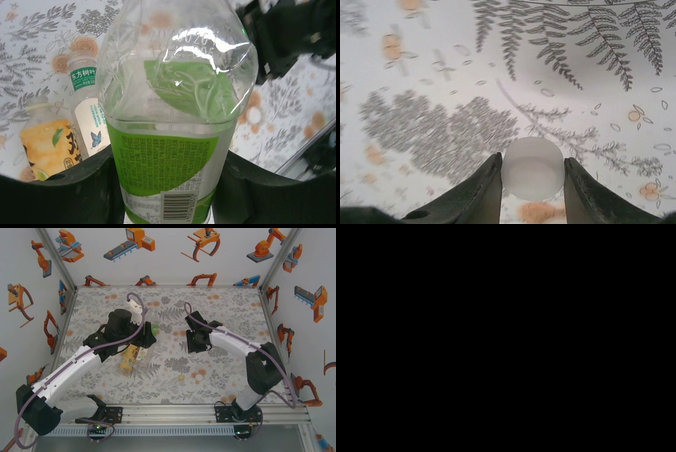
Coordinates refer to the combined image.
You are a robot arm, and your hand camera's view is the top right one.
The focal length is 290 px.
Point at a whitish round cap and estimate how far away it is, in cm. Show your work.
Location: (533, 162)
Edges: (533, 136), (533, 201)
Apparent size = 201 − 136 = 65 px
Actual size ≈ 3.3 cm
Distance = focal length × actual size ÷ apparent size = 290 × 3.3 ÷ 65 = 14.7 cm
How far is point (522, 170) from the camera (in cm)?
13.9
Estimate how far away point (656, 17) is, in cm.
15.9
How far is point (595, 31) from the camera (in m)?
0.17
